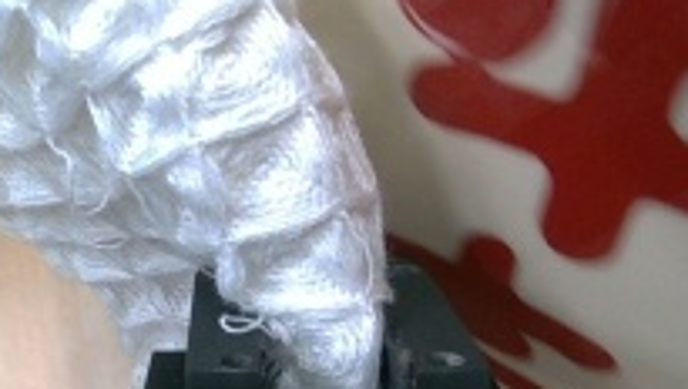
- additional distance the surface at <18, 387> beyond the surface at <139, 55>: 10.0 centimeters.
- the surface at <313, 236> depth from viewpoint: 8.3 centimeters.
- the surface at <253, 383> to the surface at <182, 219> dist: 2.4 centimeters.
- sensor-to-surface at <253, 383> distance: 7.5 centimeters.
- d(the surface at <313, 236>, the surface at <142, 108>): 2.4 centimeters.
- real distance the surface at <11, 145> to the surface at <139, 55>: 2.5 centimeters.
